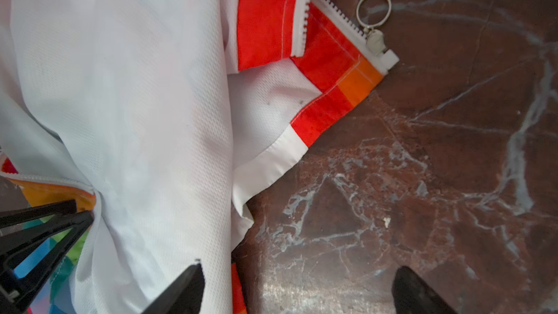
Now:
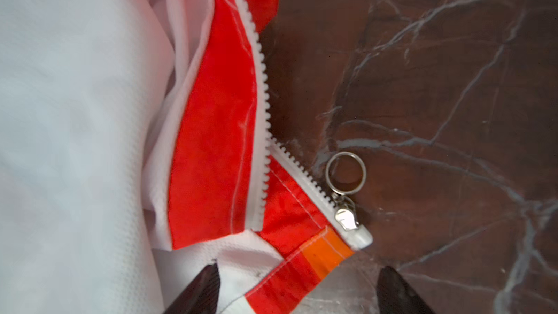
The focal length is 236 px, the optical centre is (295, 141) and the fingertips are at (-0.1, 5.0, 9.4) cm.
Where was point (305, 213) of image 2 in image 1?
[341, 51]
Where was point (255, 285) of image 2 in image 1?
[298, 111]
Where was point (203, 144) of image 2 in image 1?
out of view
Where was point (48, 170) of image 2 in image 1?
out of view
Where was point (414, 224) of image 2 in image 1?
[433, 75]
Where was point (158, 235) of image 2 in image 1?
[230, 56]
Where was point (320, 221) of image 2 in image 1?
[354, 54]
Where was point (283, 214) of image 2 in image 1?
[323, 55]
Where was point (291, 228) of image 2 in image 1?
[329, 66]
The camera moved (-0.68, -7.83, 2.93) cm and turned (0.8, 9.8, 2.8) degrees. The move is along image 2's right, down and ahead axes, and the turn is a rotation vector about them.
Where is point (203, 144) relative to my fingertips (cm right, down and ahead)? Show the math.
In image 1: out of view, so can't triangulate
Estimated depth ≈ 9.3 cm
Right of the camera = (x − centre x) × depth / focal length = (203 − 295) × 9.3 / 236 = -3.6 cm
Down from the camera = (y − centre y) × depth / focal length = (144 − 141) × 9.3 / 236 = 0.1 cm
Offset = (right, down, depth) − fingertips = (-3.6, 0.1, 9.3) − (-0.1, 5.0, 9.4) = (-3.5, -4.9, -0.1) cm
Would closing now pinch that exact spot? no
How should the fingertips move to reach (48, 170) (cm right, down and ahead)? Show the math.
In image 1: out of view, so can't triangulate
Estimated depth ≈ 9.1 cm
Right of the camera = (x − centre x) × depth / focal length = (48 − 295) × 9.1 / 236 = -9.5 cm
Down from the camera = (y − centre y) × depth / focal length = (170 − 141) × 9.1 / 236 = 1.1 cm
Offset = (right, down, depth) − fingertips = (-9.5, 1.1, 9.1) − (-0.1, 5.0, 9.4) = (-9.4, -3.9, -0.3) cm
Would closing now pinch that exact spot? no
